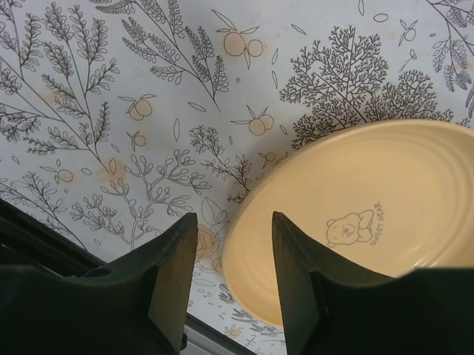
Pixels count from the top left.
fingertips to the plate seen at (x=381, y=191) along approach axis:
43 millimeters
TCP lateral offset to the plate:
102 millimeters to the right
